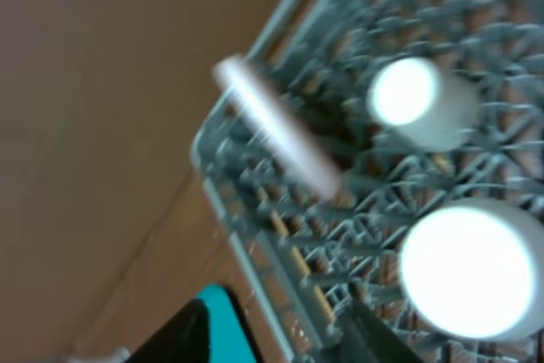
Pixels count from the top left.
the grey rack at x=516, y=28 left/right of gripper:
right
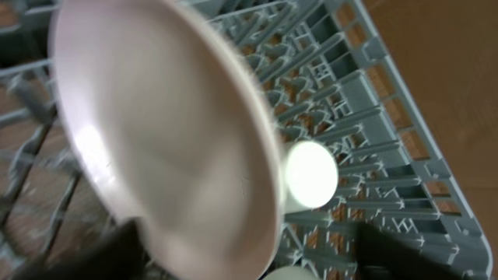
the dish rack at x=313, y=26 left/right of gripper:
right
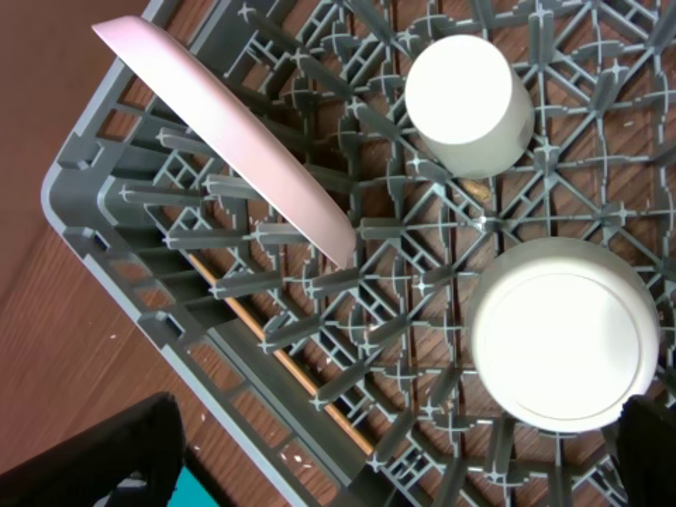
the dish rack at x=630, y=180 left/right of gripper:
right
